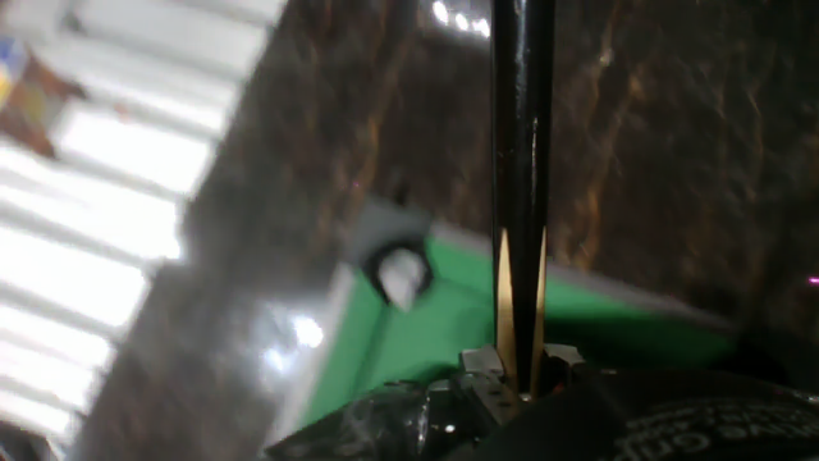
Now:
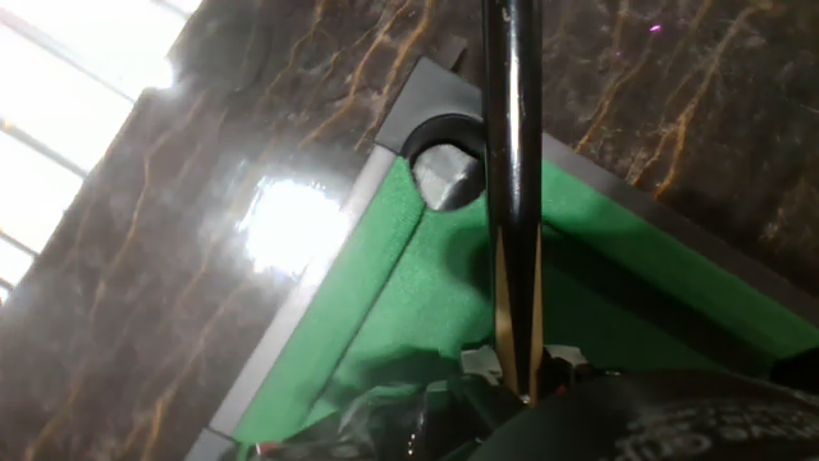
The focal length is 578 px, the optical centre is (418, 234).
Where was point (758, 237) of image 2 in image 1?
[681, 275]
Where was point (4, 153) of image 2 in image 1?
[51, 340]
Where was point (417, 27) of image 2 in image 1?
[368, 173]
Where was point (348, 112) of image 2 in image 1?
[322, 246]
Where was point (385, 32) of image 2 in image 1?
[344, 182]
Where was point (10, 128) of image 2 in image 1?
[54, 319]
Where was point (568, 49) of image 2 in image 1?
[486, 159]
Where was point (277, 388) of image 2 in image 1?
out of view
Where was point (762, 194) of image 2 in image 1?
[673, 238]
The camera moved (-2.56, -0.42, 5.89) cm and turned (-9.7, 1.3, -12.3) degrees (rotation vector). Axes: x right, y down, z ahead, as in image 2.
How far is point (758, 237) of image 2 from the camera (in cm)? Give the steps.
Match in image 1: (681, 275)
Lens distortion: small
With the camera's turn undone = (681, 275) rotated by (9.7, -1.3, 12.3) degrees = (660, 231)
Parallax in x = 660 - 758 = -98 px
Pixels from centre = 660 - 418 = 242 px
Depth = (focal length * move right - pixels from centre * move ahead) / parallax = (578 * (-2.56) - 242 * 5.89) / (-98) = (-1479.68 - 1425.38) / (-98) = -2905.06 / (-98) = 29.6 cm
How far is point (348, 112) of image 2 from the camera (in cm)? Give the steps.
Match in image 1: (322, 246)
Lens distortion: small
With the camera's turn undone = (322, 246) rotated by (9.7, -1.3, 12.3) degrees = (317, 125)
Parallax in x = 317 - 348 = -31 px
Pixels from centre = 317 - 418 = -101 px
Depth = (focal length * move right - pixels from centre * move ahead) / parallax = (578 * (-2.56) - (-101) * 5.89) / (-31) = (-1479.68 - (-594.89)) / (-31) = -884.79 / (-31) = 28.5 cm
